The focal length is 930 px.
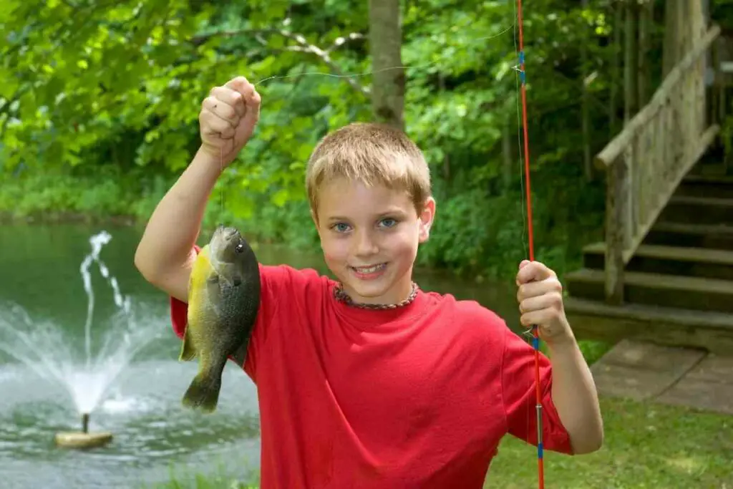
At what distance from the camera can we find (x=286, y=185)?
19.6 feet

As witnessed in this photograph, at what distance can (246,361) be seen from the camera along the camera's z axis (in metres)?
2.00

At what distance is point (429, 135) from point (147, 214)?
11671 millimetres

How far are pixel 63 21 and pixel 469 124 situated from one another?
23.9ft

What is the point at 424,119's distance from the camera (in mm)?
11055

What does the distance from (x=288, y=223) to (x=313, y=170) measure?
50.7ft

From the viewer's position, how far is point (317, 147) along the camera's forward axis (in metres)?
2.00

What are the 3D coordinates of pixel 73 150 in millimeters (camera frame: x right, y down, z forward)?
(-1951, -624, 6160)

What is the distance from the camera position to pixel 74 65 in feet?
17.0

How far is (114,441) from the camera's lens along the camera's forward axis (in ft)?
24.9

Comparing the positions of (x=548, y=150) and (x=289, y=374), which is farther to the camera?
(x=548, y=150)

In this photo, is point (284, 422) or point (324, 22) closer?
point (284, 422)

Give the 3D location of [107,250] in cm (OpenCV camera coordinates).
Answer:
(-513, 11, 1833)

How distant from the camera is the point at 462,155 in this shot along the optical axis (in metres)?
15.2

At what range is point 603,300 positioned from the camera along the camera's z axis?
6.95 metres

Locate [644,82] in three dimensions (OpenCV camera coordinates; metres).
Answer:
(3.16, -1.84, 10.50)

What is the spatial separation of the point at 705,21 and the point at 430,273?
575 centimetres

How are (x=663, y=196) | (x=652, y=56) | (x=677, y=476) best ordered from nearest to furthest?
1. (x=677, y=476)
2. (x=663, y=196)
3. (x=652, y=56)

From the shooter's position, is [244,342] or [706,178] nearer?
[244,342]

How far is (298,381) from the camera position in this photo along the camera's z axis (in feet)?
6.27

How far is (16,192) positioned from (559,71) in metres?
15.9

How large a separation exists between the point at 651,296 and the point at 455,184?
7.89 metres

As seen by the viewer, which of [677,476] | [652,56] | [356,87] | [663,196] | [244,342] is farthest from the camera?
[652,56]
